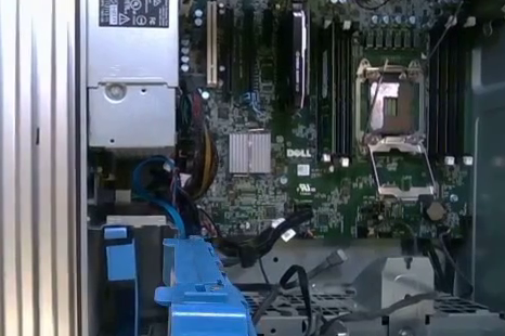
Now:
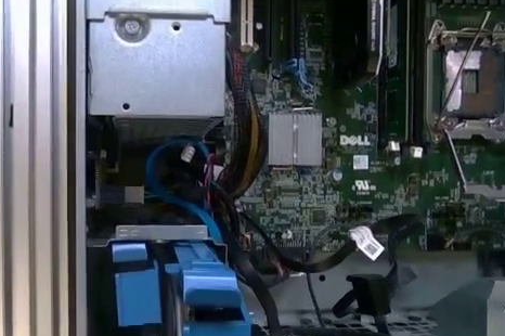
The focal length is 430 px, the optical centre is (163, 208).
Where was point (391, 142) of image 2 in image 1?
[324, 154]
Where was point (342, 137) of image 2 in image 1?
[289, 150]
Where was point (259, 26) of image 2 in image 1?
[222, 68]
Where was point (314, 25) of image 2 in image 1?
[266, 65]
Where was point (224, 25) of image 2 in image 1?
[174, 88]
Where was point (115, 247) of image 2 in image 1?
[106, 230]
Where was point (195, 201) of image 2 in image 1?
[168, 200]
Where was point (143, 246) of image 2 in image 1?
[124, 229]
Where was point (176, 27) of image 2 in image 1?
[143, 90]
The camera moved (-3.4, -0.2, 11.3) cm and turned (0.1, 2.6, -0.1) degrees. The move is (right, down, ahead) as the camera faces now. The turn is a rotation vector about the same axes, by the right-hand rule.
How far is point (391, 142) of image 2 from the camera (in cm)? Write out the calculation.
Match in image 1: (324, 154)
Lens distortion: small
Corrected for the turn = (324, 154) rotated by (-0.1, -2.6, 0.1) degrees = (302, 156)
Shift in x = 302 - 391 = -89 px
Pixels from centre = 302 - 163 = 139 px
Depth = (focal length · move right - pixels from centre · move ahead) / shift = (430 · (-3.4) - 139 · 11.3) / (-89) = (-1462 - 1570.7) / (-89) = -3032.7 / (-89) = 34.1 cm
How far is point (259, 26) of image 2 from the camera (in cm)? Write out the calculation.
Match in image 1: (222, 68)
Lens distortion: small
Corrected for the turn = (222, 68) rotated by (-0.1, -2.6, 0.1) degrees = (202, 70)
Shift in x = 202 - 259 = -57 px
Pixels from centre = 202 - 163 = 39 px
Depth = (focal length · move right - pixels from centre · move ahead) / shift = (430 · (-3.4) - 39 · 11.3) / (-57) = (-1462 - 440.7) / (-57) = -1902.7 / (-57) = 33.4 cm
